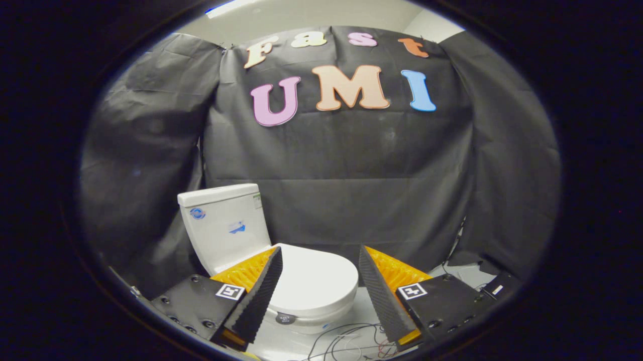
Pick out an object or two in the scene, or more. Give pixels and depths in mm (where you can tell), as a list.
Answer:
- white tank (226, 225): 471 mm
- dark box (497, 286)
- dark round button (285, 319)

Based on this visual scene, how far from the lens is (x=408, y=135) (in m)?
0.675

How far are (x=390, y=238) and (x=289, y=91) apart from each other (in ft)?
3.335

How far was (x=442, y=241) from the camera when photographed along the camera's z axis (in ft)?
2.367

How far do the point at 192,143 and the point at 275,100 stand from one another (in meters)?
0.573

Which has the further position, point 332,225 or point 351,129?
point 332,225

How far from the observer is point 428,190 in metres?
0.712

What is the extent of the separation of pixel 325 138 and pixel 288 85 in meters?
0.395

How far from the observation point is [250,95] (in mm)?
736

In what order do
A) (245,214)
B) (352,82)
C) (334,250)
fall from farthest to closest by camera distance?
1. (334,250)
2. (352,82)
3. (245,214)

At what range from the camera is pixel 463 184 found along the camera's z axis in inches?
26.18

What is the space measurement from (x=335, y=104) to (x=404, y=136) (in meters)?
0.362

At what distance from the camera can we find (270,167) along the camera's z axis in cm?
80.2

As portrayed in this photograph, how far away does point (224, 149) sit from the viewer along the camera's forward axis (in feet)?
2.635

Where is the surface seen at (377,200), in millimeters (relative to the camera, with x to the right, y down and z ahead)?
(248, 75, 756)

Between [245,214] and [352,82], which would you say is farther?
[352,82]

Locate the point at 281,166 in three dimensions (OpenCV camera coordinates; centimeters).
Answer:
(-22.1, -11.6, 79.3)

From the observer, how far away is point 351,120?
0.691 meters
